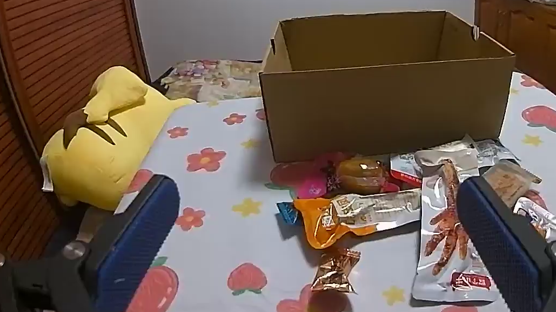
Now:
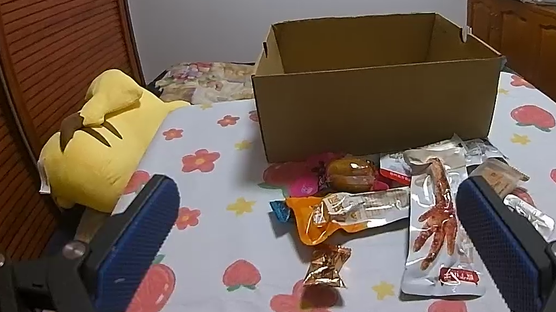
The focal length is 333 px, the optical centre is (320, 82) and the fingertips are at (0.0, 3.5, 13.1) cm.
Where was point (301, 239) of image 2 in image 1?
[309, 242]
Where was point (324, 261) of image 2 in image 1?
[332, 266]
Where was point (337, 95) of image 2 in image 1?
[348, 94]
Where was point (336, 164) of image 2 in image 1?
[345, 164]
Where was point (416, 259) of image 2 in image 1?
[427, 264]
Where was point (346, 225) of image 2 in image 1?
[355, 228]
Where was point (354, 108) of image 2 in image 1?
[365, 107]
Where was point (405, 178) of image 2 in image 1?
[416, 179]
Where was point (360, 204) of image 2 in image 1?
[370, 206]
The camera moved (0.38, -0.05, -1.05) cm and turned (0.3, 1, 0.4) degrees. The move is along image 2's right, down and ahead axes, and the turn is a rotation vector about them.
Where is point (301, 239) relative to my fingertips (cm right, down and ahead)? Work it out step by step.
In image 1: (309, 242)
Lens distortion: too large to triangulate
Depth by eye: about 27.7 cm
Right of the camera: about -1.7 cm
Down from the camera: about 14.2 cm
Offset = (right, down, depth) - fingertips = (-1.7, 14.2, 27.7) - (0.0, 3.5, 13.1) = (-1.7, 10.7, 14.6) cm
Between the fingers? no
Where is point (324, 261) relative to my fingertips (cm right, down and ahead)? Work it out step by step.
In image 1: (332, 266)
Lens distortion: too large to triangulate
Depth by eye: about 25.2 cm
Right of the camera: about 0.3 cm
Down from the camera: about 15.2 cm
Offset = (right, down, depth) - fingertips = (0.3, 15.2, 25.2) - (0.0, 3.5, 13.1) = (0.3, 11.7, 12.1) cm
Between the fingers? no
